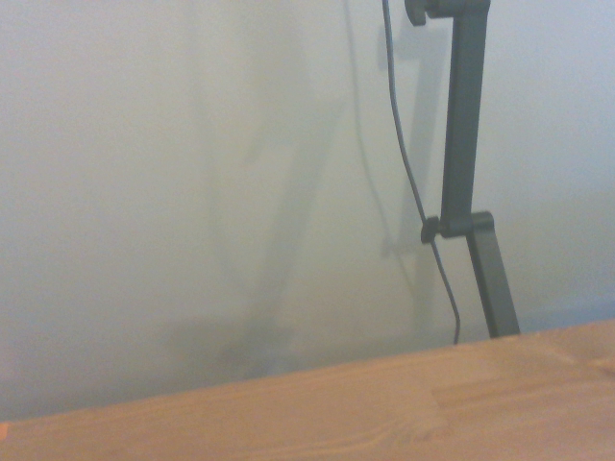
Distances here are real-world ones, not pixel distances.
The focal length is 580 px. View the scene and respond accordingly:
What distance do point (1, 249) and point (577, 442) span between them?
1.990 ft

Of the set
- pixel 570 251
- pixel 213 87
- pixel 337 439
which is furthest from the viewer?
pixel 570 251

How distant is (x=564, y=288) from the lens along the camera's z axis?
3.108 feet

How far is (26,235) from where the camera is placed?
0.659 metres

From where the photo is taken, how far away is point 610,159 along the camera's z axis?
0.801 m

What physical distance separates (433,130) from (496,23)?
13.4cm

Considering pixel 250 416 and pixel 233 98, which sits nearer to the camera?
pixel 250 416

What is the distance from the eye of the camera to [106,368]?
817mm

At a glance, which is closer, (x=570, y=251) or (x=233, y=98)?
(x=233, y=98)

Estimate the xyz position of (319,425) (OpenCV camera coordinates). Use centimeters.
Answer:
(0.9, 14.9, 44.5)

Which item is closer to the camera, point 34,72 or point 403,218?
point 34,72

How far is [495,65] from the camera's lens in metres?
0.671

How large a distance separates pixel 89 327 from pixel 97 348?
42 mm

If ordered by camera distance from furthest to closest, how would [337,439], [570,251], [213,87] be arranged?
[570,251] → [213,87] → [337,439]

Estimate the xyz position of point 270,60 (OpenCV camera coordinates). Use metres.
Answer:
(-0.038, -0.176, 0.606)

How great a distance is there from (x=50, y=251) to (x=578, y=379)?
566 millimetres

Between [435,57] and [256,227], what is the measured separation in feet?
0.955

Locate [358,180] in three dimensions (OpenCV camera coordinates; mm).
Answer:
(64, -63, 726)

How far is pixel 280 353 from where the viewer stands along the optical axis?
89.0 cm

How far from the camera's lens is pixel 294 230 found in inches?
29.57

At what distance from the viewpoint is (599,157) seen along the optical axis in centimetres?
79.4

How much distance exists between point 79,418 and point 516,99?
22.89 inches

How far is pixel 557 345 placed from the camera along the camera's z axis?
1.737ft
